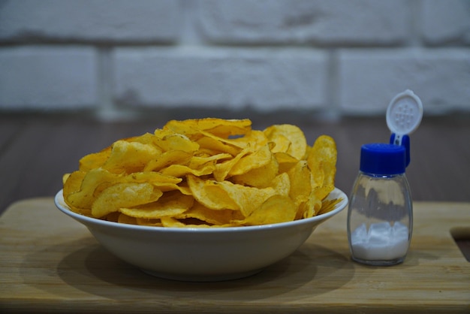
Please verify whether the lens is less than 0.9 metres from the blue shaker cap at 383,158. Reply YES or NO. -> YES
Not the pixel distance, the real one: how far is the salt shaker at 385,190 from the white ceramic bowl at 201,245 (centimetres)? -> 14.5 centimetres
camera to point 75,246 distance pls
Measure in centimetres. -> 70.1 centimetres
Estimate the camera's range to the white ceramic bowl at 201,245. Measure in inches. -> 23.4 inches
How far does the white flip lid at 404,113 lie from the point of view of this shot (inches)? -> 27.6 inches
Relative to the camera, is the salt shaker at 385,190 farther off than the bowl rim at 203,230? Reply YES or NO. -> YES
